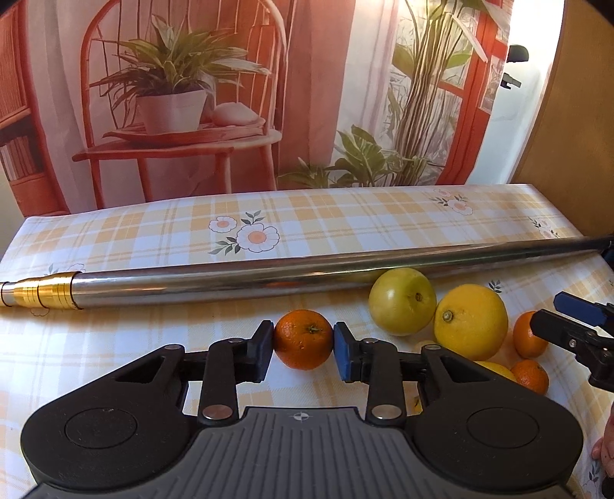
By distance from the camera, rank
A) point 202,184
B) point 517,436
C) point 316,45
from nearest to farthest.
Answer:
point 517,436 < point 316,45 < point 202,184

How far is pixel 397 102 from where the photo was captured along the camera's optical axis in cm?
48.2

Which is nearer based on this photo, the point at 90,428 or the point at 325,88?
the point at 90,428

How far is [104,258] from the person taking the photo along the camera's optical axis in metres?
0.211

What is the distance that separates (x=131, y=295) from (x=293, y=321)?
118 millimetres

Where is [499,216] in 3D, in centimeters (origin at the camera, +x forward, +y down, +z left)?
(31.8, -5.8, -26.6)

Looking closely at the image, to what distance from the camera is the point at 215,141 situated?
0.496 metres

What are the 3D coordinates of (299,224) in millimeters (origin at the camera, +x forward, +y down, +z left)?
(263, -32, 2)

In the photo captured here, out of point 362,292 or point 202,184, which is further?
point 202,184

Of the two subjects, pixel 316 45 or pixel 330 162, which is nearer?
pixel 316 45

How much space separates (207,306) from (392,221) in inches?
7.72

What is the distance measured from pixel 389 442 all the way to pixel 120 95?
591 millimetres

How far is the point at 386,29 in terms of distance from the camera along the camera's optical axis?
1.224 ft

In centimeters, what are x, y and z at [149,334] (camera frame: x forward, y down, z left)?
(16.8, 5.0, 10.2)

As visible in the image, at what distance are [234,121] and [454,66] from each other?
1.504 ft

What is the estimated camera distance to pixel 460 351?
0.145 metres

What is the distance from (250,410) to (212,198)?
0.266 meters

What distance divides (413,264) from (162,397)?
18.5cm

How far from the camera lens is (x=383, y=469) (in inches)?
1.69

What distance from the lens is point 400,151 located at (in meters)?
0.560

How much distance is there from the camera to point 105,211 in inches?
10.64

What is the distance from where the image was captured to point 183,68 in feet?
1.251

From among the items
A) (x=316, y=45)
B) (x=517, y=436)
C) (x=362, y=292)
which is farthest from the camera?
(x=316, y=45)
